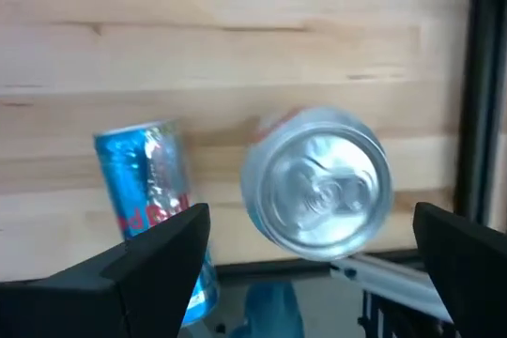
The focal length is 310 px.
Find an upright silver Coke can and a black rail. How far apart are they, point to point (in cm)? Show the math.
Upright silver Coke can: pixel (317, 192), depth ≈ 14.6 cm
Black rail: pixel (487, 113), depth ≈ 25.3 cm
Gap across the image ≈ 16.2 cm
Depth gap = 25.3 - 14.6 = 10.7 cm
Total distance = √(gap across the image² + depth gap²) = √(16.2² + 10.7²) = 19.4 cm
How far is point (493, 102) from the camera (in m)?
0.249
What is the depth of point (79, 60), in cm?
20.9
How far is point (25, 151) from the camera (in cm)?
21.8
